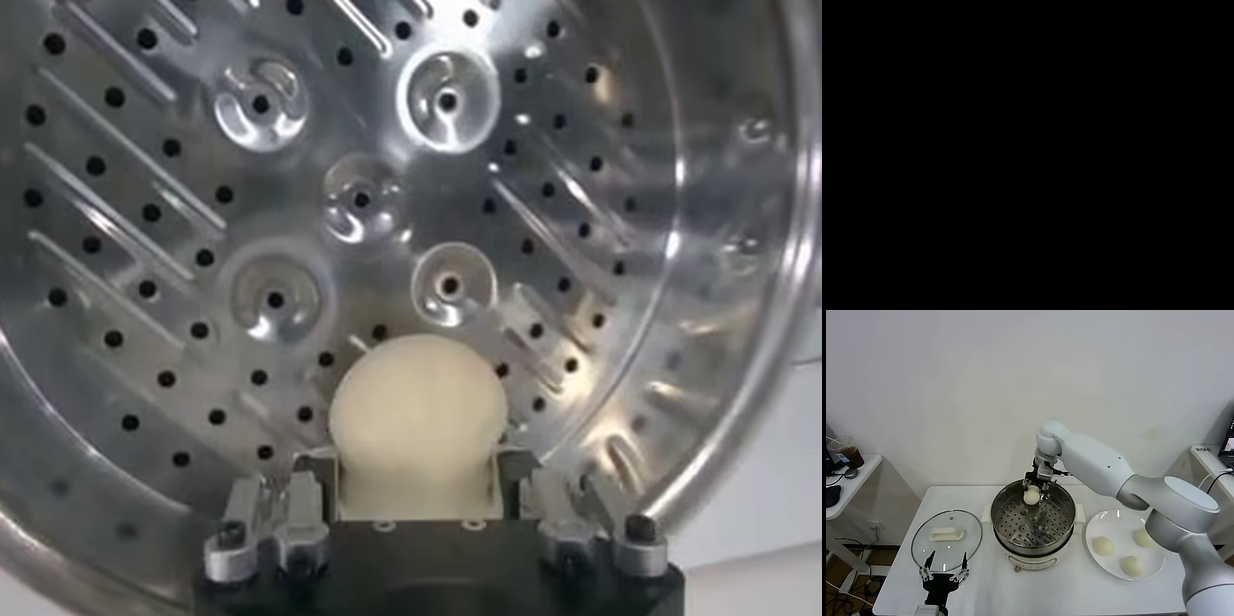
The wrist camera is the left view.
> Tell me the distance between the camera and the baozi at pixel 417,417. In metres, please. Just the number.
0.228
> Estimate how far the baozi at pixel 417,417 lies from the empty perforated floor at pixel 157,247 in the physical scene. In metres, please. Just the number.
0.115
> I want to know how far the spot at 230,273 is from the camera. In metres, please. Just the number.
0.233
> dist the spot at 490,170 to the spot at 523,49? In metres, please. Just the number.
0.048
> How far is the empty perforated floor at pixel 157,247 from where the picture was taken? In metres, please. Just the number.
0.226
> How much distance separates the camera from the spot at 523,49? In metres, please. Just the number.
0.248
